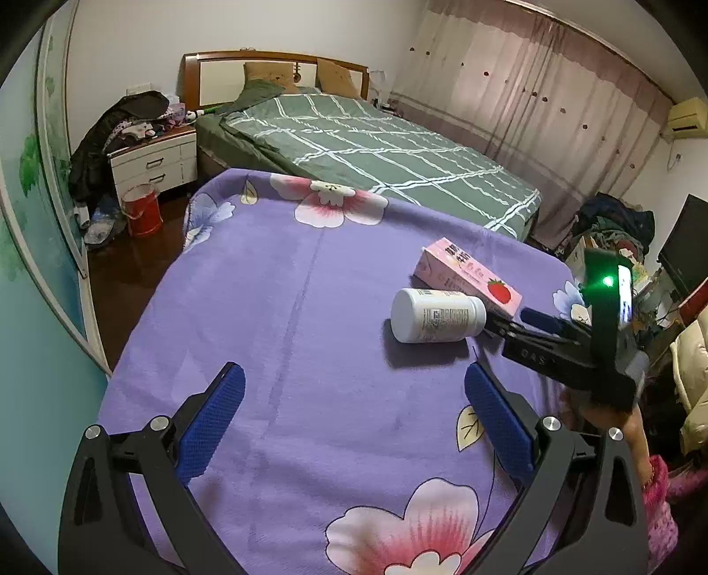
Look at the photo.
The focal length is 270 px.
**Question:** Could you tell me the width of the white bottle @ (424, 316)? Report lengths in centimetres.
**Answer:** I'd say 4cm.

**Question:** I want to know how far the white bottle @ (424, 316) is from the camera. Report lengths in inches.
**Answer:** 8in from the camera.

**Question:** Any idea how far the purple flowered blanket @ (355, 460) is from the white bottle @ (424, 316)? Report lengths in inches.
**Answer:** Best guess: 5in.

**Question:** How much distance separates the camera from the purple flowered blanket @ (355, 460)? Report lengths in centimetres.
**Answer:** Its depth is about 16cm.

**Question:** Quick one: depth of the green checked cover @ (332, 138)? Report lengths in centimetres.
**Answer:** Depth: 120cm.

